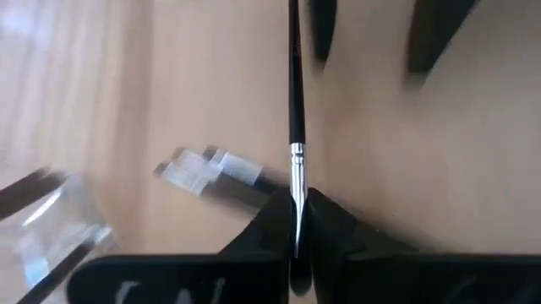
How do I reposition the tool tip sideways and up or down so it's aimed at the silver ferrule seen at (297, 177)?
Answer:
Left 0.1 cm, up 1.3 cm
